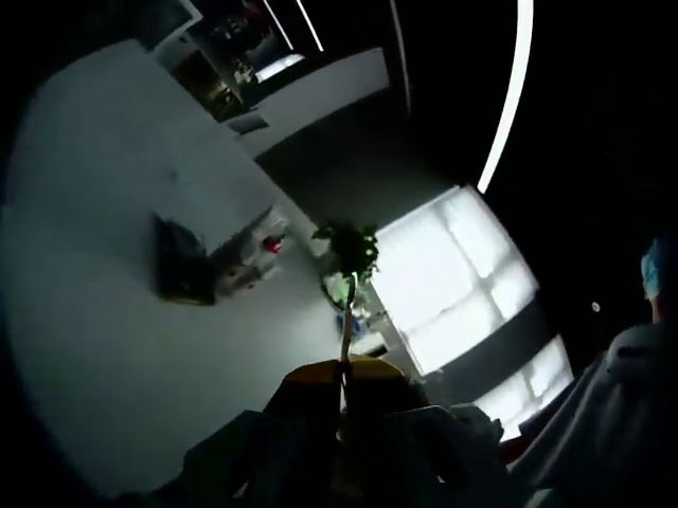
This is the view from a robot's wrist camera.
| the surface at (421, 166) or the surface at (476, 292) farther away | The surface at (421, 166) |
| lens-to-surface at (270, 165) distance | 3.31 metres |
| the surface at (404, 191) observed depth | 2.78 metres |
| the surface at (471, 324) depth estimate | 2.16 metres |
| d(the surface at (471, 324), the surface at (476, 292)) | 0.37 metres |
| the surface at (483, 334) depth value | 2.07 metres |
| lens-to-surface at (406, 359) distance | 2.21 metres |
